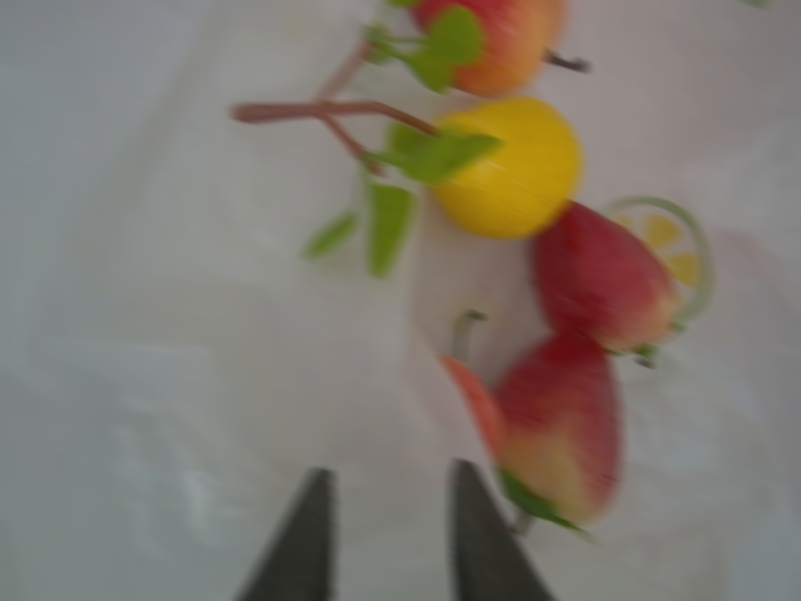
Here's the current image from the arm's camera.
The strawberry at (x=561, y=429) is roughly 5 cm across.
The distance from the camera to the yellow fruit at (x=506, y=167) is 15 cm.
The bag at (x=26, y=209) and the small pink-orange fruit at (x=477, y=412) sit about 16 cm from each other.
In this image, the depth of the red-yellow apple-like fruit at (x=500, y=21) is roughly 16 cm.
